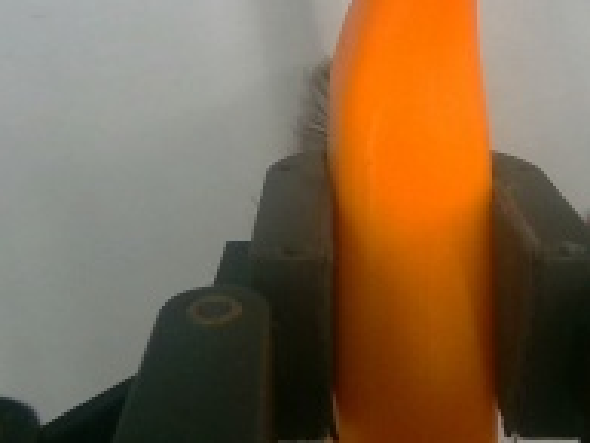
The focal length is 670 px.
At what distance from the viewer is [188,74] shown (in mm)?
159

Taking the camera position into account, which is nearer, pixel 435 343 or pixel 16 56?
pixel 435 343

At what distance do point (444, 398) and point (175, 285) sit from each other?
0.09m

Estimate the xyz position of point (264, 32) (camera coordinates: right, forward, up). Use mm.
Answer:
(-7, 158, 45)

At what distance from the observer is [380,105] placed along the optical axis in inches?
2.95

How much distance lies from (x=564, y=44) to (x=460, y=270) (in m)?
0.10

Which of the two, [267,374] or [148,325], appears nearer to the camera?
[267,374]

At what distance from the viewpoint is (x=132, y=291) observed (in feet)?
0.51

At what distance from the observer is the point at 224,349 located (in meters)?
0.07

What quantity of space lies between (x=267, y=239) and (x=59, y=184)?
0.10 metres

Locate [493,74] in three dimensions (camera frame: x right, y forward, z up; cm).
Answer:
(4.7, 15.2, 3.4)

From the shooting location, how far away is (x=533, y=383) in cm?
7.8

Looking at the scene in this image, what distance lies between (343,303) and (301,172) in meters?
0.02

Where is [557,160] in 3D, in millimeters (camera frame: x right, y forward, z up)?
(61, 149, 14)

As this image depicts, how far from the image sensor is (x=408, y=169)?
0.08 m

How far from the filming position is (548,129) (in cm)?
15.0

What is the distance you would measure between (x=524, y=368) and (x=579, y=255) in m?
0.01

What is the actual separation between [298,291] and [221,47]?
3.86 inches

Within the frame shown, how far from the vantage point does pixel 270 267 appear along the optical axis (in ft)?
0.25

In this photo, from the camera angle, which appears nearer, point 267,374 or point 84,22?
point 267,374

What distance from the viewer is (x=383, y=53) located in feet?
0.24
